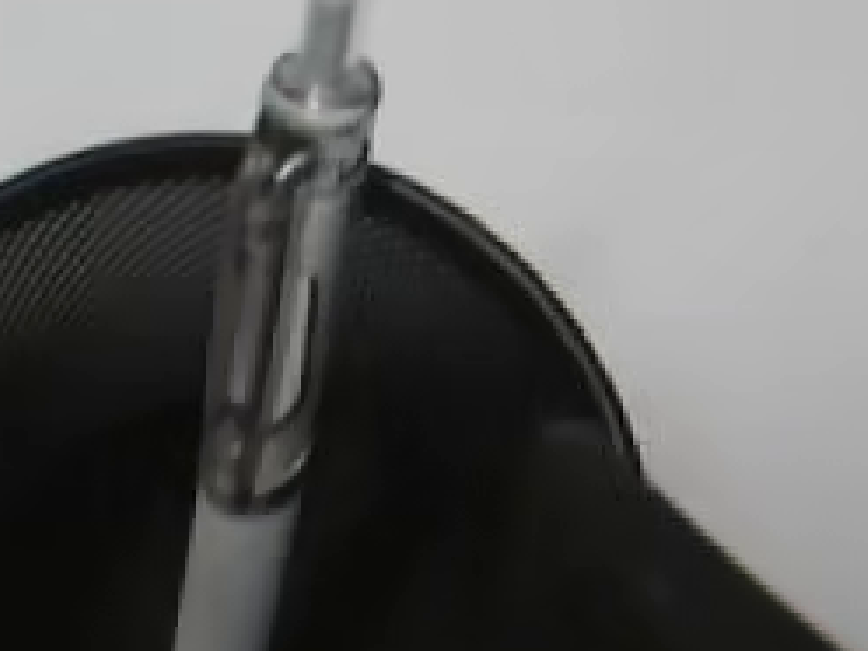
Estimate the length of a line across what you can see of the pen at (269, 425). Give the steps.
Real span ≈ 1.0 cm
Edge pixels: (203, 412), (312, 434)
Span in the image = √((312 - 203)² + (434 - 412)²) = 111 px
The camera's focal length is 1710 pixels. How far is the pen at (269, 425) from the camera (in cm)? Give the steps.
Distance from the camera = focal length × real span / span in the image = 1710 × 1.0 / 111 = 15.4 cm
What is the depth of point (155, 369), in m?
0.22
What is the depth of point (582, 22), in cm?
29.4
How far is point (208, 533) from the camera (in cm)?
16.3
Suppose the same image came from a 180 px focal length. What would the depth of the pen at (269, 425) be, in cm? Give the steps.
Distance from the camera = focal length × real span / span in the image = 180 × 1.0 / 111 = 1.6 cm
